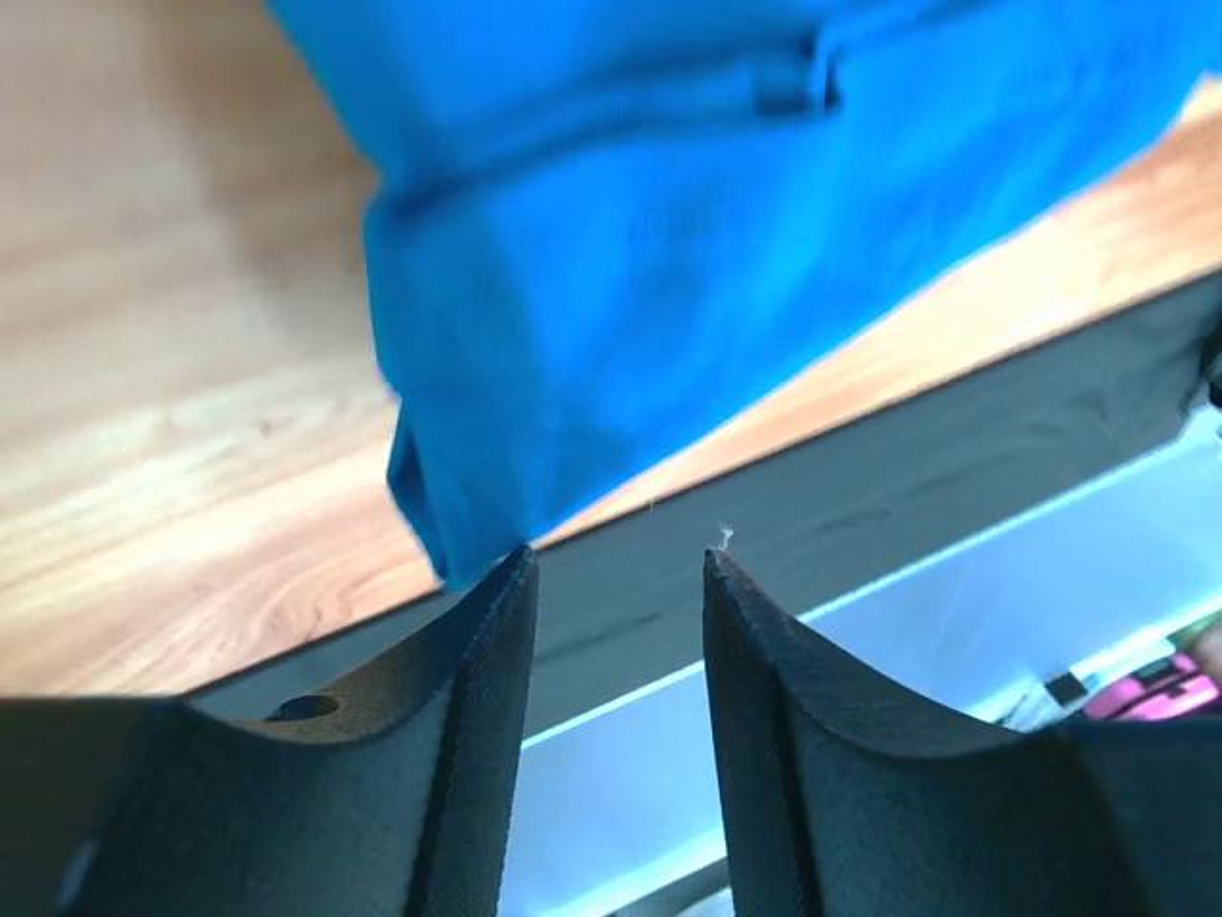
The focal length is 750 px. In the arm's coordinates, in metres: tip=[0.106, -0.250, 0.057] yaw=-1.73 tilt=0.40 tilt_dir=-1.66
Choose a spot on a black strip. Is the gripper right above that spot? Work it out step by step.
Black strip: at (917, 459)
Where the gripper would land: (538, 405)
Offset right in the picture: about 0.139 m
Offset up in the picture: about -0.075 m
Picture right, in the arm's axes = (cos(yaw), sin(yaw)) = (cos(-1.73), sin(-1.73)) = (-0.159, -0.987)
Picture up, in the arm's axes = (-sin(yaw), cos(yaw)) = (0.987, -0.159)
Move = offset right * picture right + offset up * picture up = 0.139 * (-0.159, -0.987) + (-0.075) * (0.987, -0.159) = (-0.096, -0.125) m
New position = tip + move = (0.106, -0.250) + (-0.096, -0.125) = (0.010, -0.375) m
Distance to move = sqrt((-0.096)^2 + (-0.125)^2) = 0.158 m
Lined up (within 0.02 m)? 0.158 >= 0.02, so no
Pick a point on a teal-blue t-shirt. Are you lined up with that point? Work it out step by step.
Teal-blue t-shirt: at (631, 249)
Where the gripper would land: (538, 405)
Offset right in the picture: about 0.011 m
Offset up in the picture: about 0.058 m
Picture right, in the arm's axes = (cos(yaw), sin(yaw)) = (cos(-1.73), sin(-1.73)) = (-0.159, -0.987)
Picture up, in the arm's axes = (-sin(yaw), cos(yaw)) = (0.987, -0.159)
Move = offset right * picture right + offset up * picture up = 0.011 * (-0.159, -0.987) + 0.058 * (0.987, -0.159) = (0.055, -0.020) m
New position = tip + move = (0.106, -0.250) + (0.055, -0.020) = (0.161, -0.270) m
Distance to move = sqrt(0.055^2 + (-0.020)^2) = 0.059 m
Lined up (within 0.02 m)? 0.059 >= 0.02, so no
